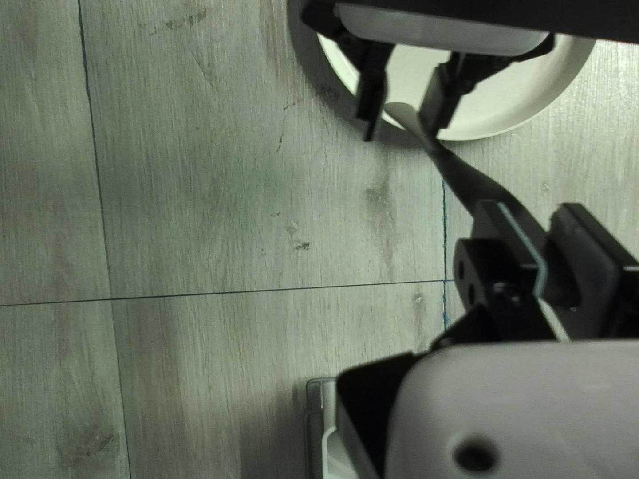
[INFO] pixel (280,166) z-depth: 43 cm
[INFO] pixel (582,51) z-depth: 41 cm
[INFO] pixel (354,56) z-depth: 25 cm
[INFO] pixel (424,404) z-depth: 7 cm
